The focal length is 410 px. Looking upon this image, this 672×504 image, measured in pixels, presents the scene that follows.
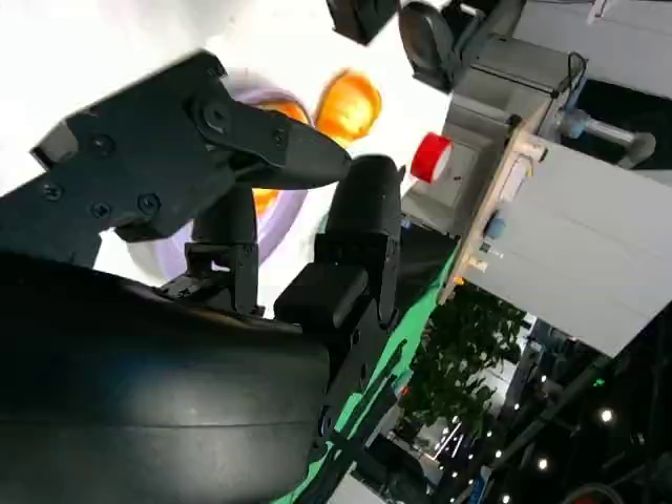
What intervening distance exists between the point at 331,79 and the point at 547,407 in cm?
508.0

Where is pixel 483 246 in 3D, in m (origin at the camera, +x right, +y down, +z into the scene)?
(0.854, -0.057, 2.391)

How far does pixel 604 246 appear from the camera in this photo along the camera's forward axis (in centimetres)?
206.7

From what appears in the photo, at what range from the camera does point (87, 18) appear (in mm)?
209

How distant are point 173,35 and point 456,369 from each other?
13.684 ft

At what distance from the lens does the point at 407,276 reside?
1.16 meters

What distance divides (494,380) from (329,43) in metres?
4.69

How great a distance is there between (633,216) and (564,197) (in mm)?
310

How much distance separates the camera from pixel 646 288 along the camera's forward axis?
2063 millimetres

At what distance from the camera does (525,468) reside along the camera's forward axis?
446.2 centimetres

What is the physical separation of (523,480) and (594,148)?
3.84 meters

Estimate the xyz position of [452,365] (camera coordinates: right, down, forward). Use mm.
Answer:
(1136, 1084, 4044)

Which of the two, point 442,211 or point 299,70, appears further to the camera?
point 442,211

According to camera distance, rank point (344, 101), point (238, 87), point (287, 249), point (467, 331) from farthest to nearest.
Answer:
point (467, 331) > point (287, 249) > point (344, 101) > point (238, 87)

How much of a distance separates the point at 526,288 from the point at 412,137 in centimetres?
198.9

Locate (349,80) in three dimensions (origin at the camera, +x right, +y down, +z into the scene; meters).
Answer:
(0.014, -0.188, 0.439)

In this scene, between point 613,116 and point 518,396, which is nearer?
point 613,116

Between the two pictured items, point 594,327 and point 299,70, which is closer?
point 299,70

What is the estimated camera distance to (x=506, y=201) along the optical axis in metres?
2.09

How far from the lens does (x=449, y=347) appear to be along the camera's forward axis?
4.00 meters

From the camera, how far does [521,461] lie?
14.758 ft

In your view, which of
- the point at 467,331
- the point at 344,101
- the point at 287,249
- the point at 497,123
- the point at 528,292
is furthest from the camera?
the point at 467,331

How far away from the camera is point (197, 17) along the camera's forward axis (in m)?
0.27
